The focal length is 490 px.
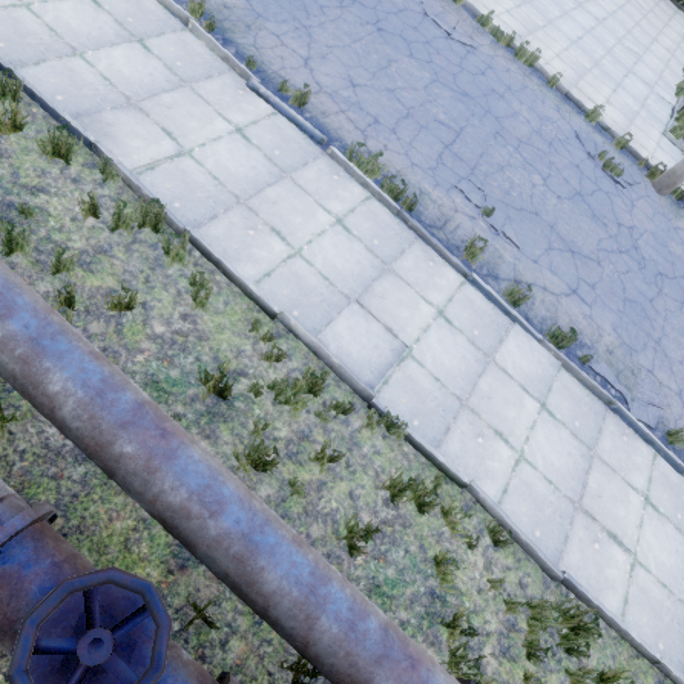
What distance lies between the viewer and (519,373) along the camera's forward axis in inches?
283

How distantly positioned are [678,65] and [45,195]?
2487 cm

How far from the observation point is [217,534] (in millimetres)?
3316

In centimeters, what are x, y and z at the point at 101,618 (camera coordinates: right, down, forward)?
(-118, 137, 242)

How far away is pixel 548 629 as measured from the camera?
5379 mm

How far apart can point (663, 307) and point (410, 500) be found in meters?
7.75

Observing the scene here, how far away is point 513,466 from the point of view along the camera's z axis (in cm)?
630

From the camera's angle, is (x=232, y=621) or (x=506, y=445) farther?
(x=506, y=445)

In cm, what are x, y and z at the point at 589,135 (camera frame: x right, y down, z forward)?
(643, -534, 1273)

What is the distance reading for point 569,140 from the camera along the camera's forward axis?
39.6ft

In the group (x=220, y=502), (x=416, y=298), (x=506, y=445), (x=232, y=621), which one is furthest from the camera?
(x=416, y=298)

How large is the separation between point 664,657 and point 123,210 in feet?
26.7

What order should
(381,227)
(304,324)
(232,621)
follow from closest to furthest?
1. (232,621)
2. (304,324)
3. (381,227)

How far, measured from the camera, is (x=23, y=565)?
2787 mm

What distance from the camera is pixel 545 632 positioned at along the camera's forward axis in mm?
5344

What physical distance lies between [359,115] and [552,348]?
5212mm

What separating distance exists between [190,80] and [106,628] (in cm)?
734

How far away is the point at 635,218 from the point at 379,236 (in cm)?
761

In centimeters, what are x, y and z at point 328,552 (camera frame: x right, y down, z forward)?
(-12, 208, 481)

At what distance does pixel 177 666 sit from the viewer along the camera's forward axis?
2.90m

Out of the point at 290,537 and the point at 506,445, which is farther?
the point at 506,445

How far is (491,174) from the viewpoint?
9692 millimetres
